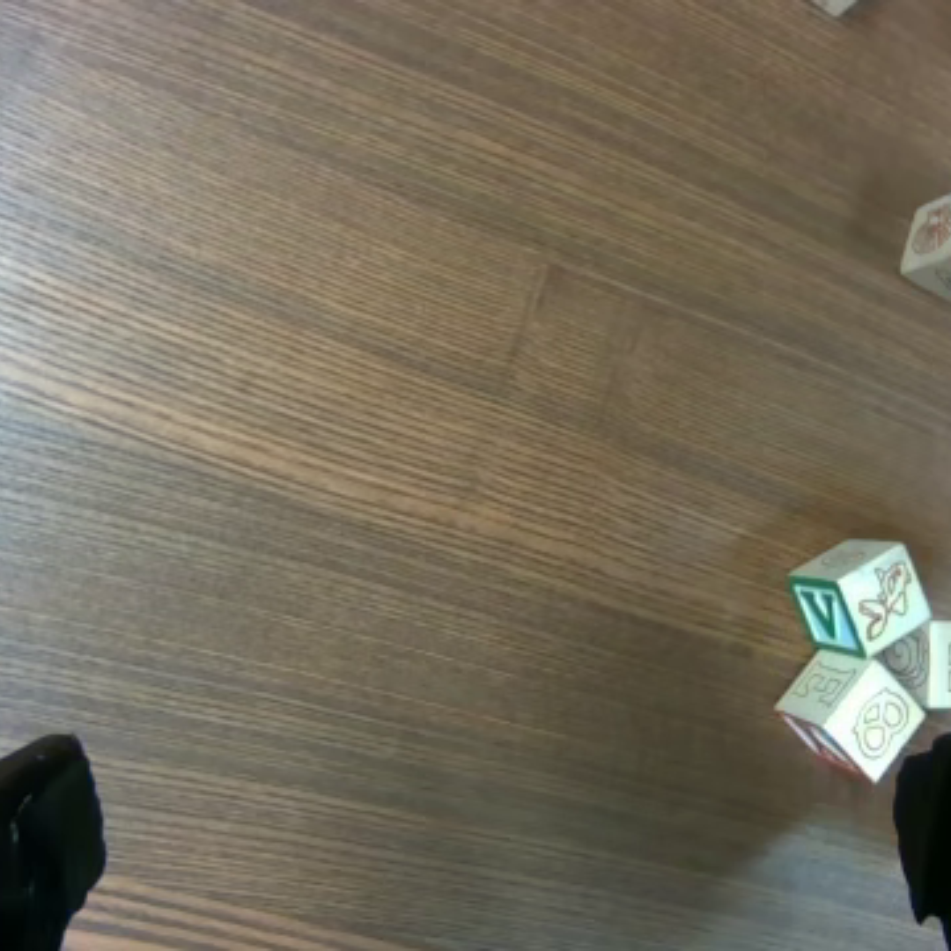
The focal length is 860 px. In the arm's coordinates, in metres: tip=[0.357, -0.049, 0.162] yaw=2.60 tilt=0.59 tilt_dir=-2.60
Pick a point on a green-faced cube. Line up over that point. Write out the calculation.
Green-faced cube: pixel (859, 595)
Spot straight below the gripper: (336, 620)
Error right in the picture ≈ 0.168 m
Error up in the picture ≈ 0.006 m
Picture right, in the arm's axes = (cos(yaw), sin(yaw)) = (cos(2.60), sin(2.60)) = (-0.857, 0.516)
Picture up, in the arm's axes = (-sin(yaw), cos(yaw)) = (-0.516, -0.857)
Move = error right · picture right + error up · picture up = 0.168 · (-0.857, 0.516) + 0.006 · (-0.516, -0.857) = (-0.147, 0.082) m
Target = tip + move = (0.357, -0.049) + (-0.147, 0.082) = (0.210, 0.033) m
Distance to move = √((-0.147)² + 0.082²) = 0.168 m
Lined up before moving (within 0.02 m)? 0.168 ≥ 0.02, so no
